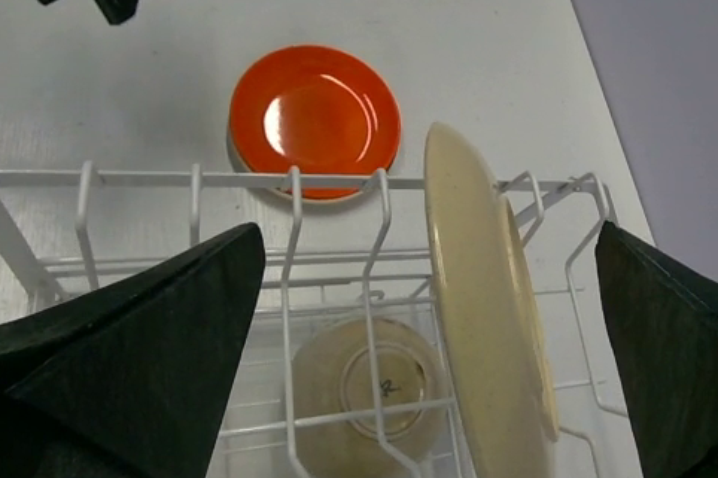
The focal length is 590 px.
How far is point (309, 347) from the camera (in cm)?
38.9
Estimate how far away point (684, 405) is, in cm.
9.4
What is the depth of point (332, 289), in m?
0.487
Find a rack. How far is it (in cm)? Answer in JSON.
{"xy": [130, 221], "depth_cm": 45.7}
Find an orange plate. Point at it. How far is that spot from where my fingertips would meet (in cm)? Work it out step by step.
Where the fingertips would meet: at (427, 239), depth: about 14.9 cm
Orange plate: at (312, 109), depth: about 54.2 cm
Forward = object depth - fingertip depth = 54.2 - 14.9 = 39.3 cm
Right of the fingertips: about -12.0 cm
Down from the fingertips: about -7.2 cm
Straight-line distance = sqrt(forward^2 + right^2 + down^2) = sqrt(39.3^2 + (-12.0)^2 + (-7.2)^2) = 41.7 cm
